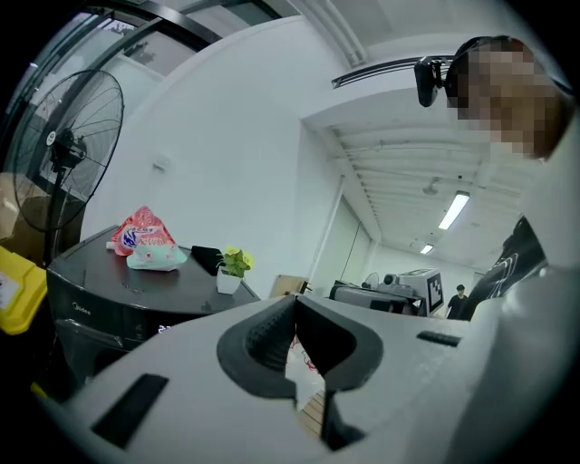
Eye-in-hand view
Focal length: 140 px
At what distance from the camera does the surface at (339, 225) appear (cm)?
271.2 centimeters

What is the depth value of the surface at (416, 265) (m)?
3.971 meters

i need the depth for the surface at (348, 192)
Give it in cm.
252.2 centimeters

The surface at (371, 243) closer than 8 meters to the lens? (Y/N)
Y

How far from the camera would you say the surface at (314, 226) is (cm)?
183.7 centimeters

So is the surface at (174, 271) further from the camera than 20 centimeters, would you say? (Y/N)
Y

